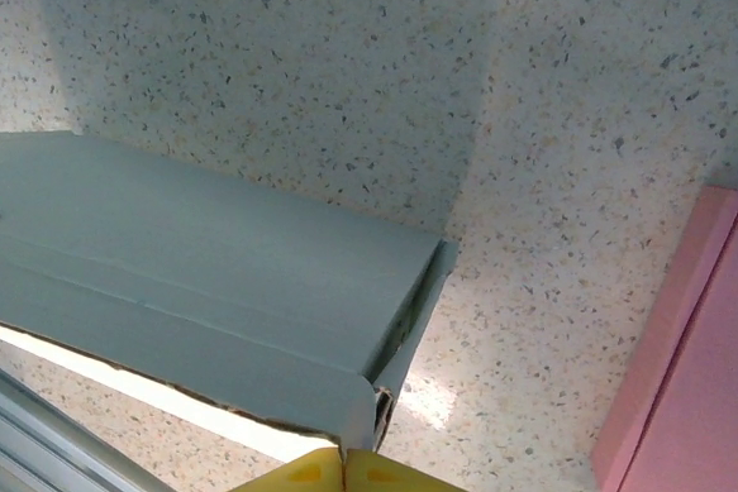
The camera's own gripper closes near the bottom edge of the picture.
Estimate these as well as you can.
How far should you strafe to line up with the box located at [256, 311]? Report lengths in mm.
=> left: 23 millimeters
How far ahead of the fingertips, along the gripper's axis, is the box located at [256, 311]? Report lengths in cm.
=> 4 centimeters
